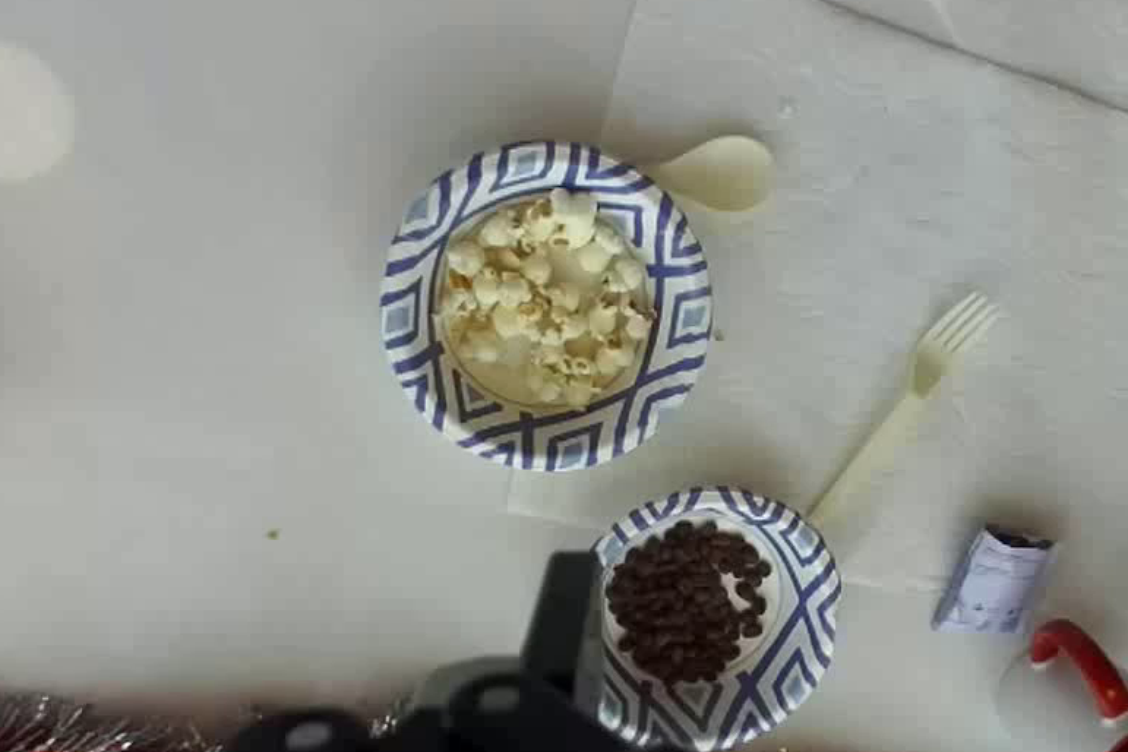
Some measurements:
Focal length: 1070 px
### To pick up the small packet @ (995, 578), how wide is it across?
~0.050 metres

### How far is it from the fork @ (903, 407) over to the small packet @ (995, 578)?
~0.114 metres

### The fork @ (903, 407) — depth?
~0.578 metres

